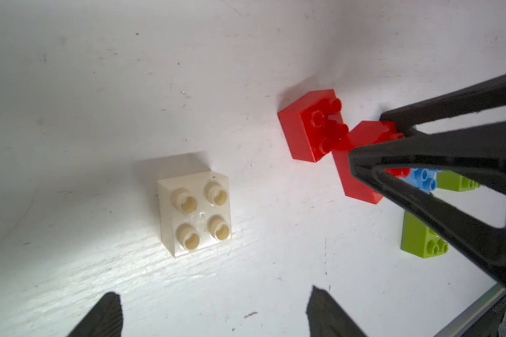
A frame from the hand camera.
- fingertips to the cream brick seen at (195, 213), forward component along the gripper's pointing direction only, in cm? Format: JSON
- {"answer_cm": 4.2}
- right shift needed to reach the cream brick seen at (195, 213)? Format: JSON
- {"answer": false}
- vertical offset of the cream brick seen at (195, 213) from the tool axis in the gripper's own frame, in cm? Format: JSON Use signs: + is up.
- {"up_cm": 0.2}
